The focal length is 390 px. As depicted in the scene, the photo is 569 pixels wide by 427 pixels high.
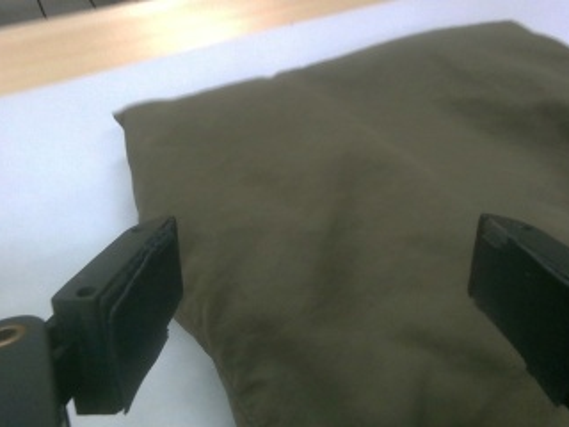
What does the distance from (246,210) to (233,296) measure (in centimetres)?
3.1

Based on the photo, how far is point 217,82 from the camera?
22.1 centimetres

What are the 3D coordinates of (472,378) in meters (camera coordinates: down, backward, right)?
(0.051, -0.119, 0.058)

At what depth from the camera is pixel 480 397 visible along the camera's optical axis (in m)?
0.115

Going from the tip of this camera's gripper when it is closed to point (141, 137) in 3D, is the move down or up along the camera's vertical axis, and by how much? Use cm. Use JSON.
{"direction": "up", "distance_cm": 3.8}

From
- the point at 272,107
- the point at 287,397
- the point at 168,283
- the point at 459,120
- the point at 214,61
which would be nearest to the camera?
the point at 168,283

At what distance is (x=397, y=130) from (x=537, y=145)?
0.219ft

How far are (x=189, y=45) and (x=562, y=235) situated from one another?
244 millimetres

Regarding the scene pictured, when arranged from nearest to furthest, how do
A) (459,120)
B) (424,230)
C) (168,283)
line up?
(168,283), (424,230), (459,120)

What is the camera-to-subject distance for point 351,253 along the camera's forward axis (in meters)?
0.141

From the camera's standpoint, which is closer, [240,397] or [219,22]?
[240,397]

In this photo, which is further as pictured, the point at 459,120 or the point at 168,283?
the point at 459,120

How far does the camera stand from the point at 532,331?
7.7 centimetres

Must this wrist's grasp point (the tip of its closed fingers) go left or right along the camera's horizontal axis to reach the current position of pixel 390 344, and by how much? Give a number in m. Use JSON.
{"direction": "right", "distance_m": 0.024}

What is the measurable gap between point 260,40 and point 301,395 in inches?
8.33

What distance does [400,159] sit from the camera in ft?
0.540

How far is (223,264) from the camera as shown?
12.4cm

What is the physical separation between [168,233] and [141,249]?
0.036 feet

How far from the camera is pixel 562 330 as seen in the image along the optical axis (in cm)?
6.9

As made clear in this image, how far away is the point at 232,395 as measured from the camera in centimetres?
11.3

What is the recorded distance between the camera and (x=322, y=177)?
0.150 metres

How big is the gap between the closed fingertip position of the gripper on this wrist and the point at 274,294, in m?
0.023

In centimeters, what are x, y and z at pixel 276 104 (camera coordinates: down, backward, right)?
(-5.0, -17.5, -0.4)

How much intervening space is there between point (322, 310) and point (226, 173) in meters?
0.061

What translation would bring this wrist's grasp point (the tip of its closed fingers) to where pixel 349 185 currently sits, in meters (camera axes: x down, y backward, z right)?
(-0.018, -0.038, 0.015)

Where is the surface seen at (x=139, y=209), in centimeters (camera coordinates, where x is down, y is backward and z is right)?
(-0.2, -14.3, -5.4)
